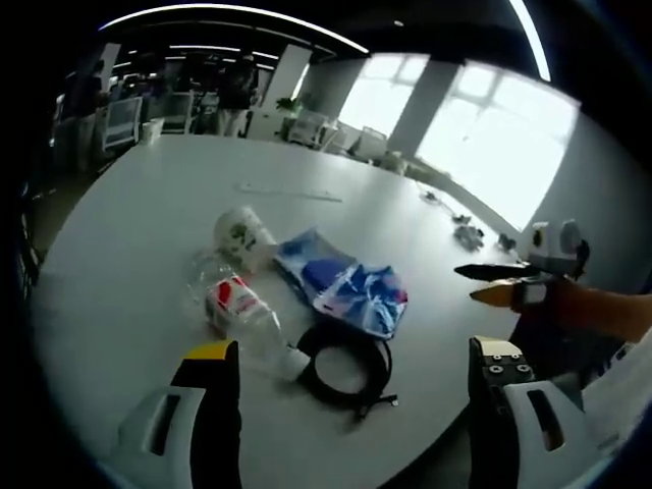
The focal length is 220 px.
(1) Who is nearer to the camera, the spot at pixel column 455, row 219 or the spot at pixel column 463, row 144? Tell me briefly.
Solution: The spot at pixel column 455, row 219, I think.
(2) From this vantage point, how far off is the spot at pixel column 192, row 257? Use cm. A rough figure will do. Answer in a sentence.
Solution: I'd estimate 25 cm.
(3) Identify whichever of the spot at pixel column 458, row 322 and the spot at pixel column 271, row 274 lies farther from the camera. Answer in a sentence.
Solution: My answer is the spot at pixel column 458, row 322.
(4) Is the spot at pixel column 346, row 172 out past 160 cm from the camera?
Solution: no
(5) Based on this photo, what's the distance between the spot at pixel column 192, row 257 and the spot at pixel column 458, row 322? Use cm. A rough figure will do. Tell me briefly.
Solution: Best guess: 48 cm.
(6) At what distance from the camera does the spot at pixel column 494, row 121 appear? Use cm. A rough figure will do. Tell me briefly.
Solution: About 171 cm.
